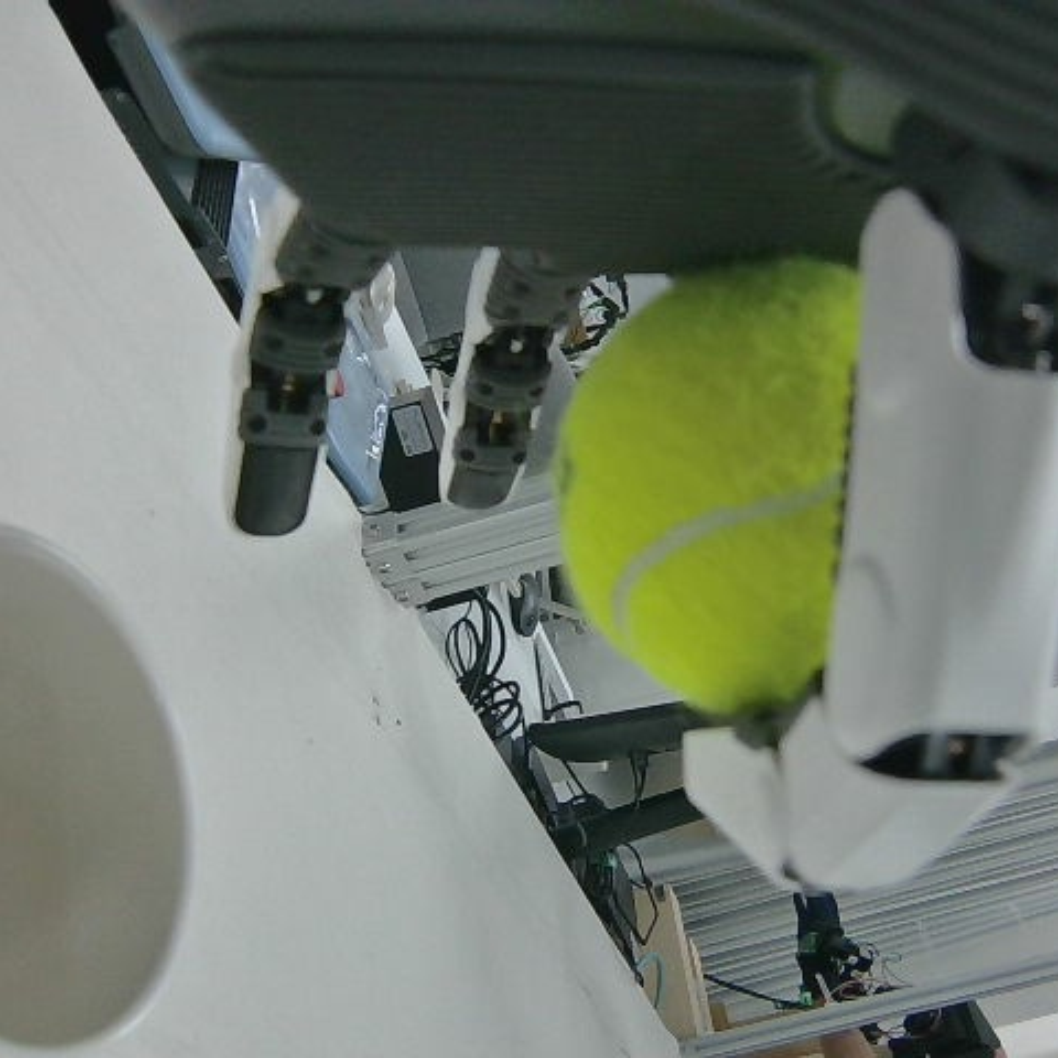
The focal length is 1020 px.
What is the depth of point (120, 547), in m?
0.405
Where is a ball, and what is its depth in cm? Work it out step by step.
Pixel: (719, 497)
Opposite edges: (679, 697), (718, 271)
Apparent span = √((718 - 679)² + (697 - 271)²) = 428 px
Actual span ≈ 4.7 cm
Depth = focal length · actual span / apparent span = 1020 · 4.7 / 428 = 11.2 cm
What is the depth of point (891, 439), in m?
0.078
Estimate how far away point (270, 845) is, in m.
0.463
